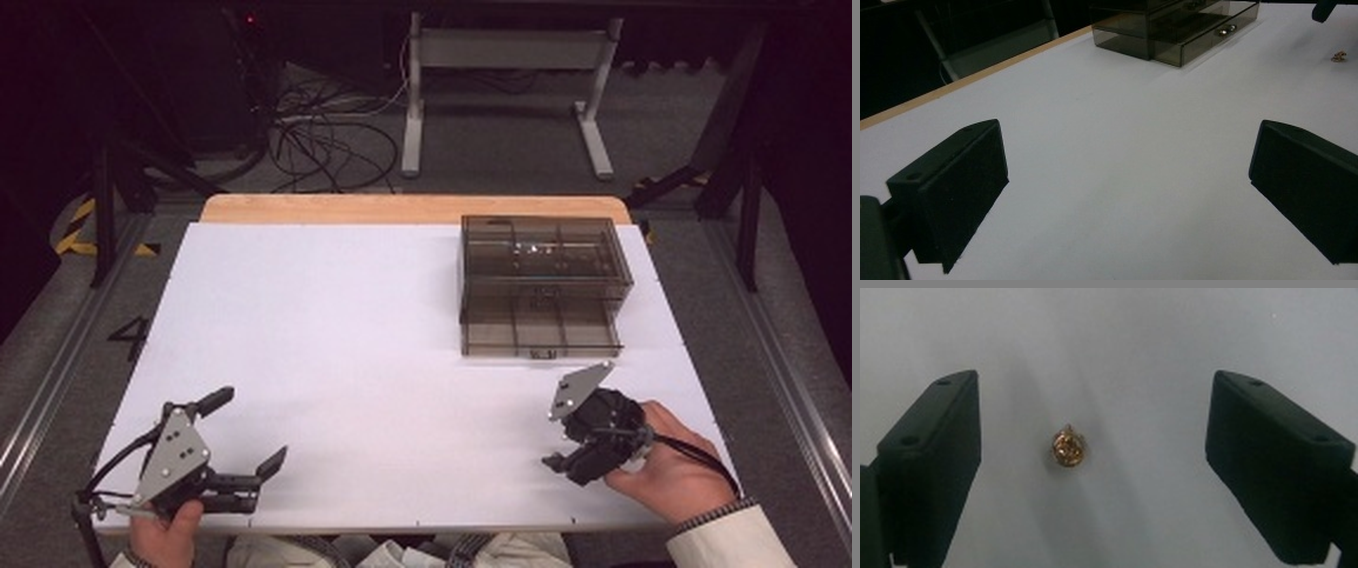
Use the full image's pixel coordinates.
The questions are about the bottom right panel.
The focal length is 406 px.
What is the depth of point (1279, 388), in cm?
14.9
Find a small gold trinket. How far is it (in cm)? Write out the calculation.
Pixel: (1067, 447)
Edges: (1056, 434), (1081, 459)
Size in pixels = √((1081 - 1056)² + (459 - 434)²) = 35 px
Actual size ≈ 1.2 cm
Distance from the camera = focal length · actual size / size in pixels = 406 · 1.2 / 35 = 13.9 cm
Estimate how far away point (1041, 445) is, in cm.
14.1
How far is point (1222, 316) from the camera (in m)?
0.151
